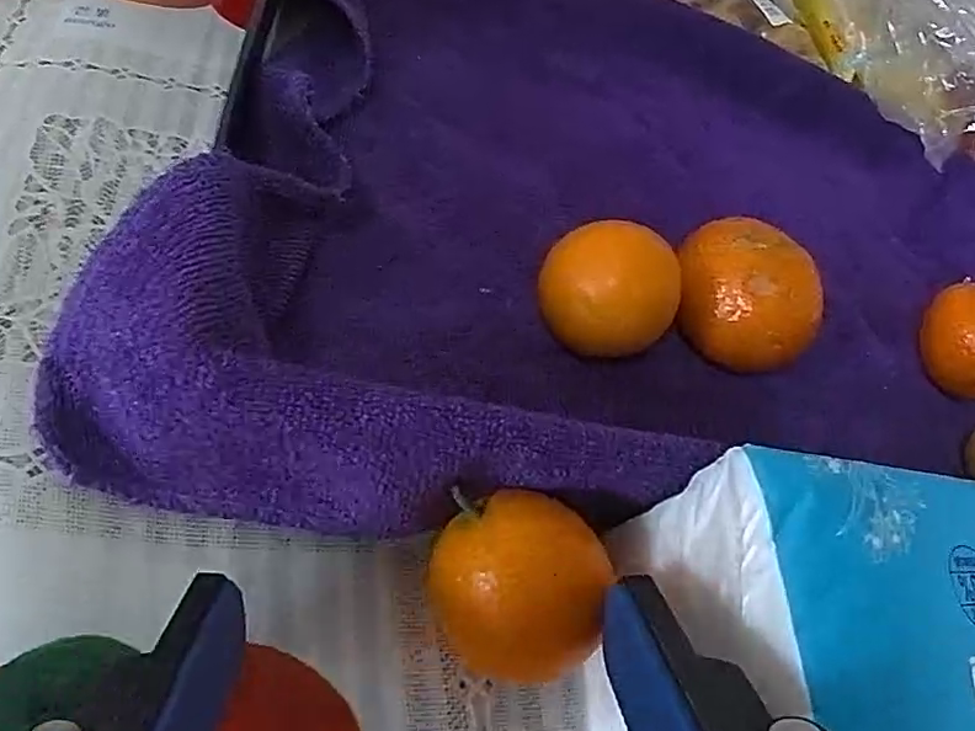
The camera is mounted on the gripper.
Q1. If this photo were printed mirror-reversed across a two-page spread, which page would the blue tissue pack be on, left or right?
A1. Left.

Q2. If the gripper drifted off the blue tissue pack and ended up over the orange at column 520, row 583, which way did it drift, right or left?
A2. Left.

